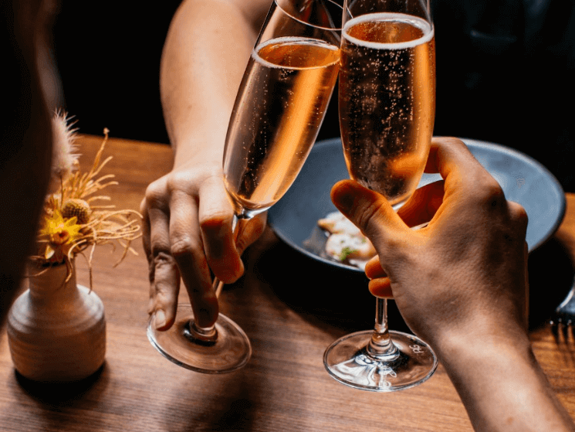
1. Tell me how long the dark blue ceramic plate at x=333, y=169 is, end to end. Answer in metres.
0.241 m.
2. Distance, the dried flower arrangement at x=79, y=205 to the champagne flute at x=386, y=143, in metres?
0.193 m.
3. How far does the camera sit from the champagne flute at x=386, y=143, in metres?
0.655 m.
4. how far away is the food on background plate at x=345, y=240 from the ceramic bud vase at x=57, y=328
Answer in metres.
0.277 m.
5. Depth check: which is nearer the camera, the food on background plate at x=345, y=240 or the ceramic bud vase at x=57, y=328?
The ceramic bud vase.
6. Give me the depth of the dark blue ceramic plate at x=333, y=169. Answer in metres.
0.960 m.
